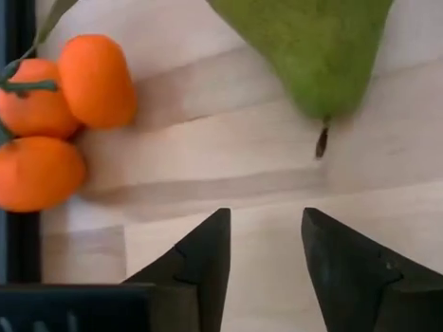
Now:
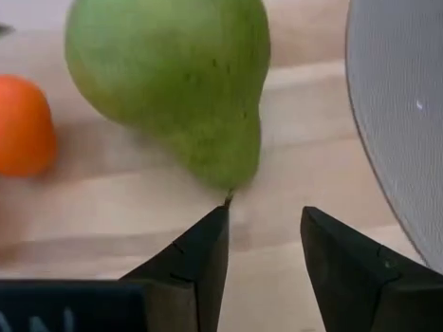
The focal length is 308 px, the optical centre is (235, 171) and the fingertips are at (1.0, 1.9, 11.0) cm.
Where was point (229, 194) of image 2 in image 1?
[324, 131]
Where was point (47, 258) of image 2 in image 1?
[144, 200]
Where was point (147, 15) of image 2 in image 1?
out of view
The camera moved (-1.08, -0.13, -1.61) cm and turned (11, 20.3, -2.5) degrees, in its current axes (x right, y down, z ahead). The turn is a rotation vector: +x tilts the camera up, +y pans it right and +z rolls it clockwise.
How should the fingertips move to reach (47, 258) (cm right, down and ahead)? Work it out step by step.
In image 1: (144, 200)
Lens distortion: small
Without the rotation = (144, 200) rotated by (-11, -20.3, 2.5) degrees = (-6, 267)
Parallax in x = -6 − 47 = -53 px
Pixels from centre = -6 − 235 = -241 px
Depth = (focal length × move right − pixels from centre × move ahead) ÷ parallax = (308 × (-1.08) − (-241) × (-1.61)) ÷ (-53) = (-332.64 − 388.01) ÷ (-53) = -720.65 ÷ (-53) = 13.6 cm
Right of the camera = (x − centre x) × depth ÷ focal length = (47 − 235) × 13.6 ÷ 308 = -8.3 cm
Down from the camera = (y − centre y) × depth ÷ focal length = (258 − 171) × 13.6 ÷ 308 = 3.8 cm
From the fingertips = (right, down, depth) − fingertips = (-8.3, 3.8, 13.6) − (1.0, 1.9, 11.0) = (-9.3, 1.9, 2.6) cm
Between the fingers? no
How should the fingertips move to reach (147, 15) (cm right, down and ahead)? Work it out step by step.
In image 1: out of view, so can't triangulate
Estimated depth ≈ 10.1 cm
Right of the camera = (x − centre x) × depth ÷ focal length = (147 − 235) × 10.1 ÷ 308 = -2.9 cm
Down from the camera = (y − centre y) × depth ÷ focal length = (15 − 171) × 10.1 ÷ 308 = -5.1 cm
From the fingertips = (right, down, depth) − fingertips = (-2.9, -5.1, 10.1) − (1.0, 1.9, 11.0) = (-3.9, -7.0, -0.9) cm
Between the fingers? no
